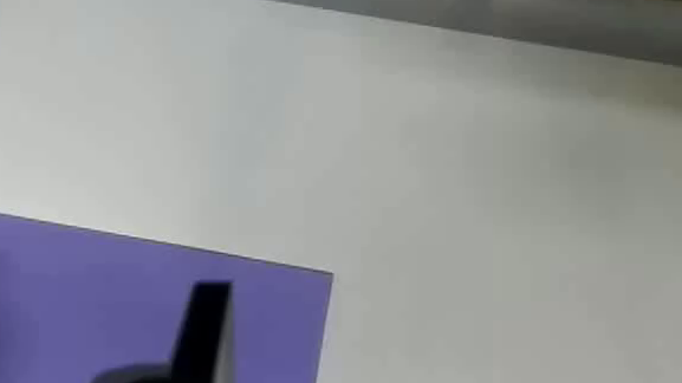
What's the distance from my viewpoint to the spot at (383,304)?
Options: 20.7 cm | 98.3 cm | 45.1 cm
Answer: 45.1 cm
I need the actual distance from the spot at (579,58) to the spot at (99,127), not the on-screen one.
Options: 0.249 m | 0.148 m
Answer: 0.249 m
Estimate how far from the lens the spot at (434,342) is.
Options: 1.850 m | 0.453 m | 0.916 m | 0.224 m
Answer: 0.453 m
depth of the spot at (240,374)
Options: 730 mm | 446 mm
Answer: 446 mm
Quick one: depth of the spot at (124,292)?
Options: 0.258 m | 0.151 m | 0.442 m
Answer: 0.442 m
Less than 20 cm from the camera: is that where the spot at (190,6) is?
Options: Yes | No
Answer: No
